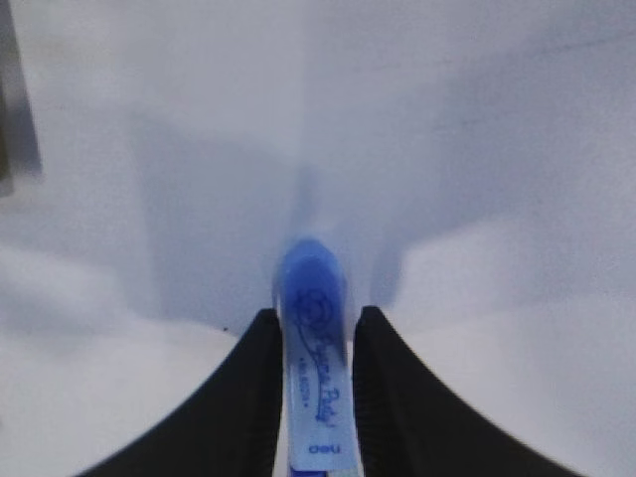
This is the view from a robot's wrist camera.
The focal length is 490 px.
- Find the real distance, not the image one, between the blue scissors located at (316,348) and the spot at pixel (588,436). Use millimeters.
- Estimated: 94mm.
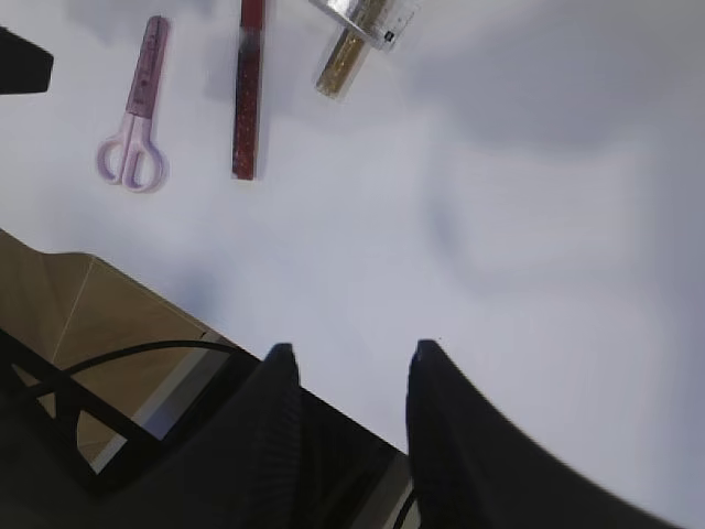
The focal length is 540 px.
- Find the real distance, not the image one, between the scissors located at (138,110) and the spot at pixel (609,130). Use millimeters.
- Estimated: 309mm.
